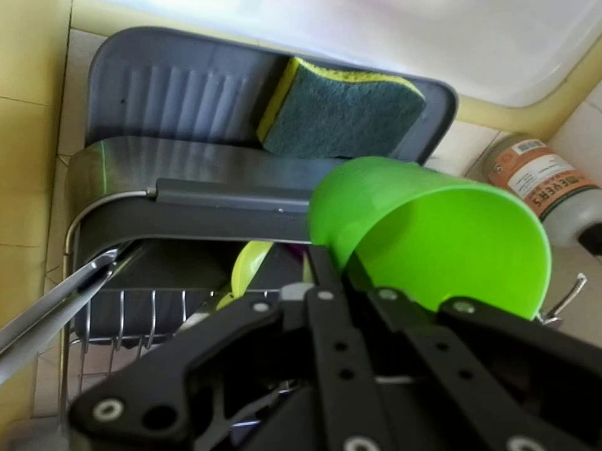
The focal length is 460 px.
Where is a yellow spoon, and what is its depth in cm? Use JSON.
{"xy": [249, 266], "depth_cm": 30.4}
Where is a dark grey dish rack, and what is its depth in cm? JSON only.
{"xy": [227, 215], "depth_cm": 29.8}
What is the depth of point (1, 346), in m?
0.237
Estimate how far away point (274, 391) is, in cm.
12.4
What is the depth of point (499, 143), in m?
0.505
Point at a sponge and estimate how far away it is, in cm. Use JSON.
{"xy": [343, 113], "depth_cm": 34.5}
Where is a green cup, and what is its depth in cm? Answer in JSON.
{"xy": [453, 244], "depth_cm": 19.2}
